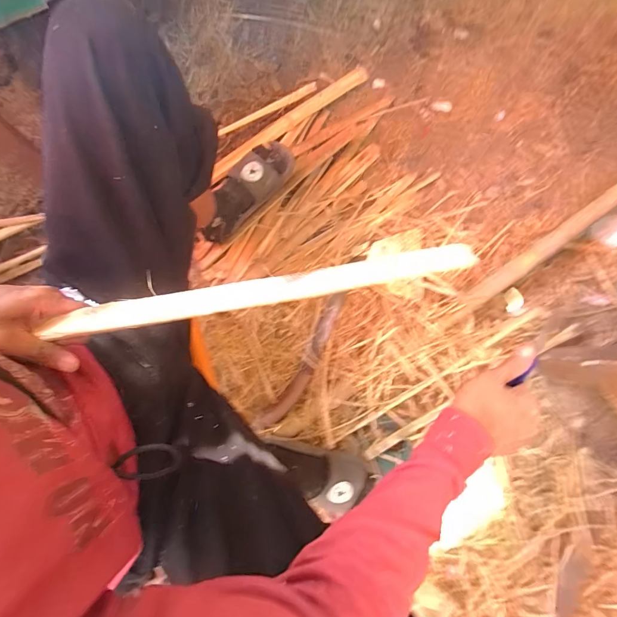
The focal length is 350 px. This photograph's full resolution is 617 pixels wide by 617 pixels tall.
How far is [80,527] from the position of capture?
0.694 ft

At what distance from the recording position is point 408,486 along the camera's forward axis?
1.093ft

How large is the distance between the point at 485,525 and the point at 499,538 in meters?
0.030

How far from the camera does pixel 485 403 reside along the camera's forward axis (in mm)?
380

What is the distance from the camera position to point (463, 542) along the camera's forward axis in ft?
2.207

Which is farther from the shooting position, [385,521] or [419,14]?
[419,14]

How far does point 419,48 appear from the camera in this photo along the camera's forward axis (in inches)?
36.36

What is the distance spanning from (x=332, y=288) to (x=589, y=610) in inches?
32.52

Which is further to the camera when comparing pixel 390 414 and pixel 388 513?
pixel 390 414

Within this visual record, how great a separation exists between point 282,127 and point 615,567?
1.117m

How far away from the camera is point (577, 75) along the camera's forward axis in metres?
0.947

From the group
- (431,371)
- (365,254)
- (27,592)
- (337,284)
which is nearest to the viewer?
(27,592)

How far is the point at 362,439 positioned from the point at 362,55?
973mm

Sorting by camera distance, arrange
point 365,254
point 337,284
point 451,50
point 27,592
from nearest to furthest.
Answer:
1. point 27,592
2. point 337,284
3. point 365,254
4. point 451,50

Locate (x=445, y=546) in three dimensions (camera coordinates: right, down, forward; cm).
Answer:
(24.6, 43.3, 67.5)

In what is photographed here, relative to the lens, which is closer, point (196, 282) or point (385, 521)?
point (385, 521)

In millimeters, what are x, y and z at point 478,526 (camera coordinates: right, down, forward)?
(310, 397, 680)

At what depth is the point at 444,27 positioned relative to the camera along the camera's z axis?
96.1 centimetres

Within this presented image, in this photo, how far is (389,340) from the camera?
690mm

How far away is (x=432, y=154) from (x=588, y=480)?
77.0 centimetres

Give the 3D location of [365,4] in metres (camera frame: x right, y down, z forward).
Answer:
(0.158, -0.862, 0.954)

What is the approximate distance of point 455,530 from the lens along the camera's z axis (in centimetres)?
68.3

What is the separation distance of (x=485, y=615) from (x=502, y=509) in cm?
18.2
